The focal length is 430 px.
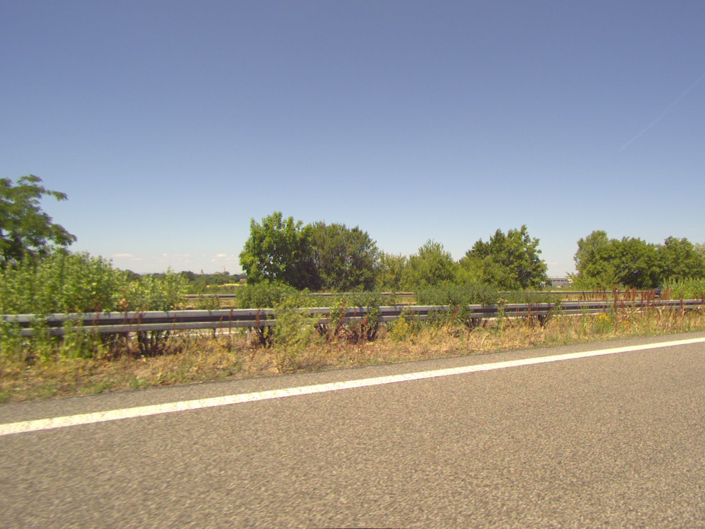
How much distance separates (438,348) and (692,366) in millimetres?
4037

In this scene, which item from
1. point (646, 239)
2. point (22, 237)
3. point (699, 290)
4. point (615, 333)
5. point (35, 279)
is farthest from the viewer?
point (646, 239)

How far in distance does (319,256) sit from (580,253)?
47.0 metres

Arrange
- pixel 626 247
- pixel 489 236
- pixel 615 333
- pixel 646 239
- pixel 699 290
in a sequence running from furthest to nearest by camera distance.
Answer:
pixel 646 239 → pixel 626 247 → pixel 489 236 → pixel 699 290 → pixel 615 333

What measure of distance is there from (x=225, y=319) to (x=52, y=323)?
7.86 feet

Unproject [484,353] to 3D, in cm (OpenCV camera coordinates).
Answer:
(233, 149, 754)

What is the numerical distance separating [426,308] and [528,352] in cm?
233

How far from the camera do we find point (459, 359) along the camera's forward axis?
23.3 feet

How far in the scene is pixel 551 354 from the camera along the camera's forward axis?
24.9 ft

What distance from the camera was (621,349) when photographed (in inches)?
320

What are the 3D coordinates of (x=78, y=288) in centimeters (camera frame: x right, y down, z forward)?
(-403, 35, 649)

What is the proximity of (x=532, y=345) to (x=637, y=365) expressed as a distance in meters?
1.91

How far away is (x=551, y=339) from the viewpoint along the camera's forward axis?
9.29m

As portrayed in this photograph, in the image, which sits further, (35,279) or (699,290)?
(699,290)

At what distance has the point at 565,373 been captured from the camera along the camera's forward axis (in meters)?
6.14

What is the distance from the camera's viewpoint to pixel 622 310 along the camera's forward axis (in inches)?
508

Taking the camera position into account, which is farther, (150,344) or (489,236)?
(489,236)

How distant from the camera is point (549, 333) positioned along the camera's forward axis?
9636 millimetres

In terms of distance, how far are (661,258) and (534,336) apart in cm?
6289

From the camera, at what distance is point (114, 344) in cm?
707

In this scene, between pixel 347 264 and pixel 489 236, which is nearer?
pixel 347 264

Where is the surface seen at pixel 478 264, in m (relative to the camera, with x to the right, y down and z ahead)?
(13.05, -0.04, 44.53)

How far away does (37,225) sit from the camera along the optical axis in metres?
24.5
